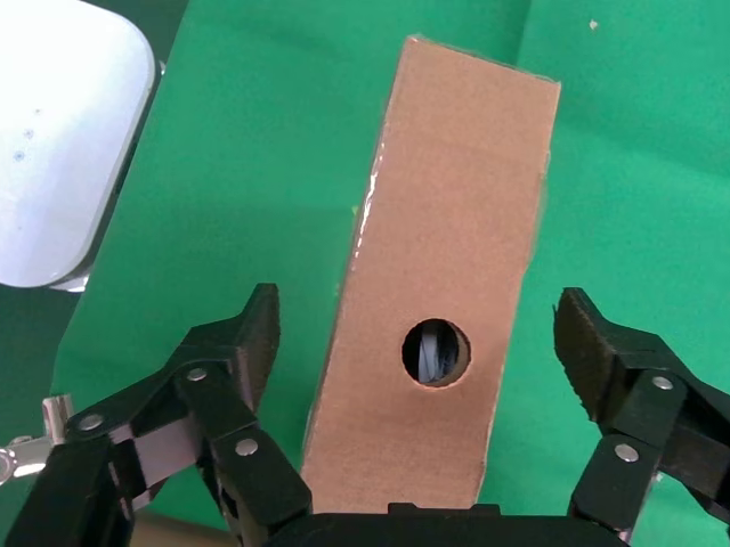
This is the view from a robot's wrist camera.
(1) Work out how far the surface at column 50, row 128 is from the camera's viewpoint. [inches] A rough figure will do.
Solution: 26 inches, roughly.
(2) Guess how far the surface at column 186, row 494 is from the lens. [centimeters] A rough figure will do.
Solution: Its depth is about 34 centimeters.
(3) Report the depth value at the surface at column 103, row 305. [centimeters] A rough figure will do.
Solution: It's about 36 centimeters away.
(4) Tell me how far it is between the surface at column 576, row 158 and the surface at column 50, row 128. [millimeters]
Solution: My estimate is 633 millimeters.
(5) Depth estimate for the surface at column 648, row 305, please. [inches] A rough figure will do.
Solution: Approximately 14 inches.
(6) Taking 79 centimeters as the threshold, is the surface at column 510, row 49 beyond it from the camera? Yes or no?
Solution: no
